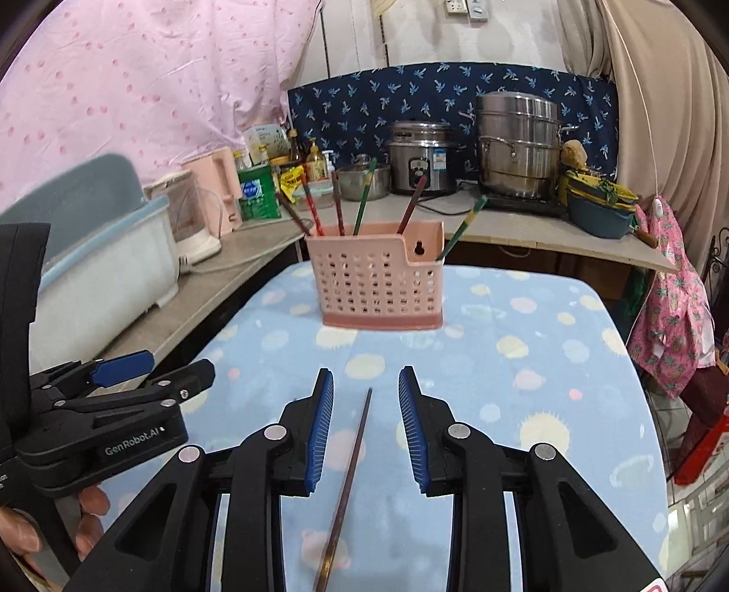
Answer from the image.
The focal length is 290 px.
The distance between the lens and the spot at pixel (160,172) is 62 cm.
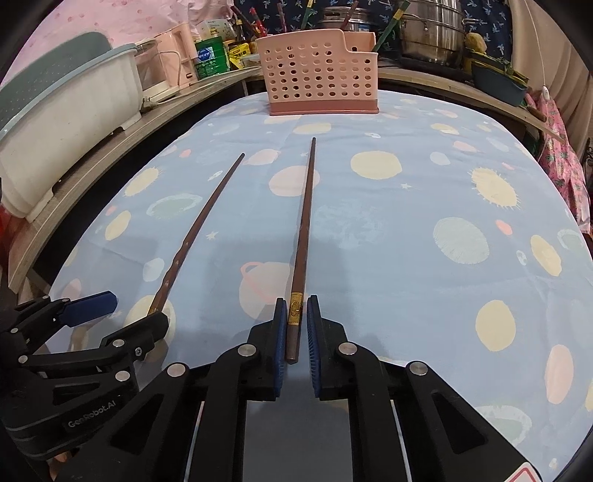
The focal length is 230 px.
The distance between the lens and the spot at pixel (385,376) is 7 cm.
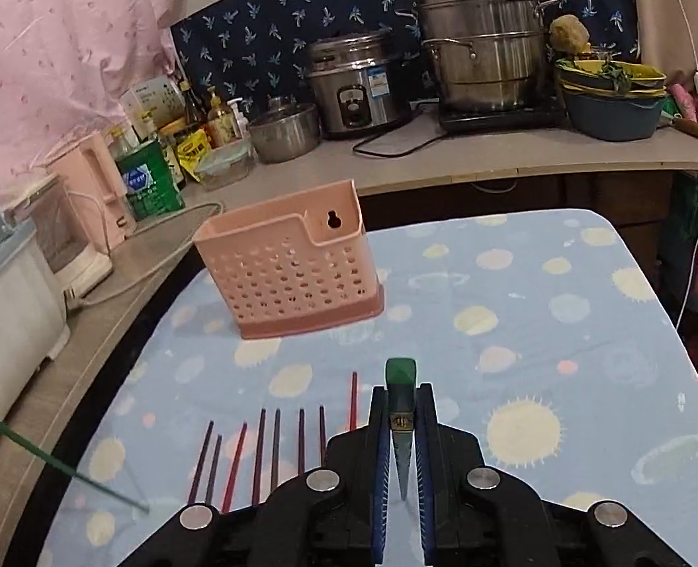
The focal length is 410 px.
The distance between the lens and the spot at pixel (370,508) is 7 cm.
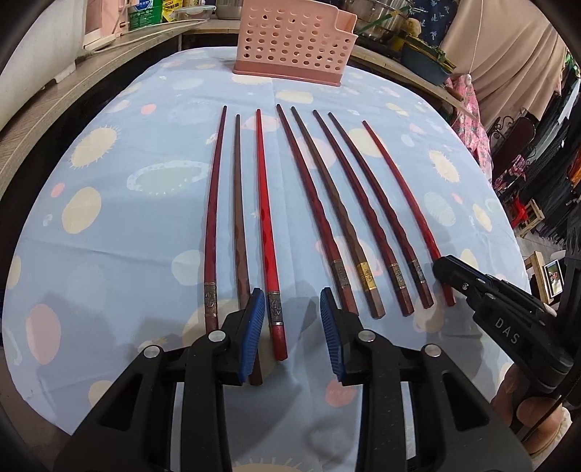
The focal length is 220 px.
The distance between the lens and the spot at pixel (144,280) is 12 cm.
